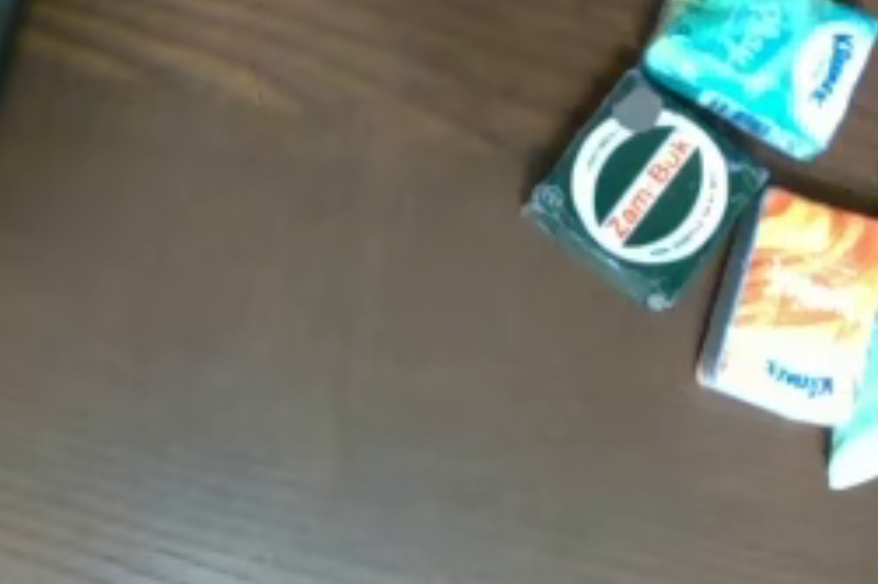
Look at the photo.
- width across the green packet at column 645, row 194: 2.5 in
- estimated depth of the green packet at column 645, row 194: 15.8 in
